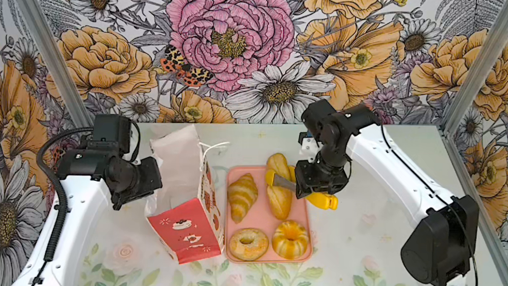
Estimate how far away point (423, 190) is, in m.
0.561
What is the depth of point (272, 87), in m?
1.162
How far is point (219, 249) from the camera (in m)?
0.946
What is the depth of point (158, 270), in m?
0.933
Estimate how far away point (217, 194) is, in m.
1.069
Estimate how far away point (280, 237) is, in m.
0.935
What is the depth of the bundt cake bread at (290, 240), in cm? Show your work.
True size: about 10.0 cm
Opposite edges: (290, 219), (290, 260)
Size in the image = 260 - 219 = 41 px
Focal length: about 380 px
Depth = focal length * true size / size in the image = 380 * 10.0 / 41 = 92.7 cm
